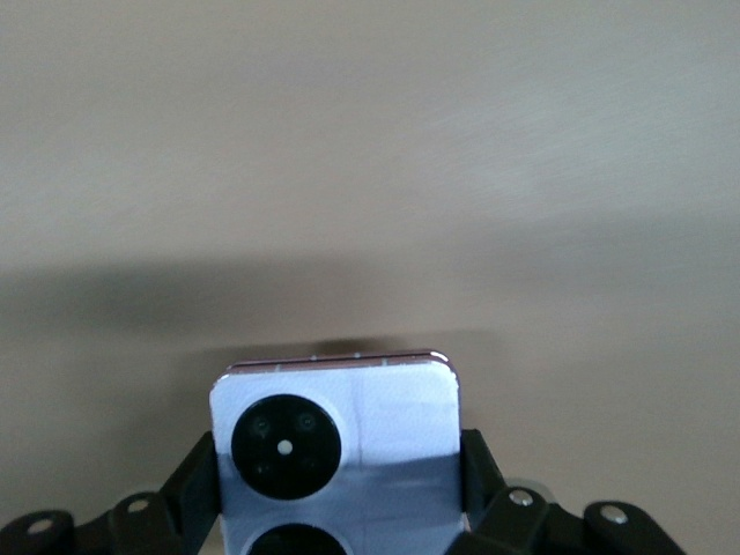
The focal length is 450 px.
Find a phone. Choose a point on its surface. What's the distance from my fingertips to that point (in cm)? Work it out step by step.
Where the fingertips would meet: at (343, 442), depth ≈ 16.4 cm
Phone: at (338, 448), depth ≈ 12.8 cm
Forward = object depth − fingertip depth = 12.8 − 16.4 = -3.6 cm
Right of the fingertips ≈ 0.1 cm
Down from the fingertips ≈ -1.1 cm
Distance = √(forward² + right² + down²) = √((-3.6)² + 0.1² + (-1.1)²) = 3.8 cm
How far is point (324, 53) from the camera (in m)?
0.168
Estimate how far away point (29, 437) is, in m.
0.187
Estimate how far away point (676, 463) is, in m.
0.188
